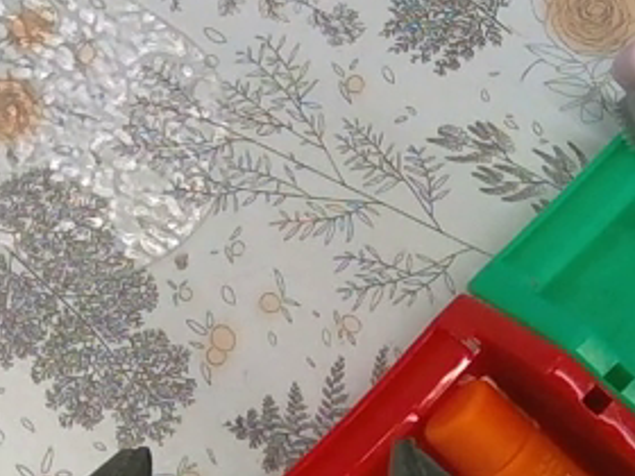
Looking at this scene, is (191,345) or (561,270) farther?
(191,345)

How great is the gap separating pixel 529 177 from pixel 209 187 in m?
0.13

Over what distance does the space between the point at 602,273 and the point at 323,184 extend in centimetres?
11.5

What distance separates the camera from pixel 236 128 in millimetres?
380

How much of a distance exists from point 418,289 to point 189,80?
13.2 centimetres

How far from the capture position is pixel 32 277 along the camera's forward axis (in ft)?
1.23

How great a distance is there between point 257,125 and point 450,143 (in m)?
0.08

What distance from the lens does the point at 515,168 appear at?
1.193 feet

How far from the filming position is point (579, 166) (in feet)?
1.19

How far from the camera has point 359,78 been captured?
0.38m

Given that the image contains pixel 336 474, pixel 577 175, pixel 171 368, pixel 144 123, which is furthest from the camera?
pixel 144 123

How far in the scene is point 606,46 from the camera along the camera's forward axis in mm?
371

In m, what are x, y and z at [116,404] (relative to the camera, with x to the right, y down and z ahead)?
(-0.083, 0.069, 0.359)

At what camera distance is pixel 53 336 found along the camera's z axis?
36.8 cm

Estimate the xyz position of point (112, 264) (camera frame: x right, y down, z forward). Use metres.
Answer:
(-0.086, 0.011, 0.372)

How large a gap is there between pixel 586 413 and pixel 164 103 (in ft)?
0.72

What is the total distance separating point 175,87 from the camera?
38.7 cm

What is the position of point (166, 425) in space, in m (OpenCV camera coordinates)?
(-0.061, 0.076, 0.355)

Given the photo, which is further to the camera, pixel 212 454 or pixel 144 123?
pixel 144 123

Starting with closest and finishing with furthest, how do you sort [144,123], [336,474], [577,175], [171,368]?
[336,474] → [577,175] → [171,368] → [144,123]

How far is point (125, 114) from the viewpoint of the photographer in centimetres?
38.7

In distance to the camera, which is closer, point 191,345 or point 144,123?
point 191,345

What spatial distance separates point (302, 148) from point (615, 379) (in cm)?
16.5
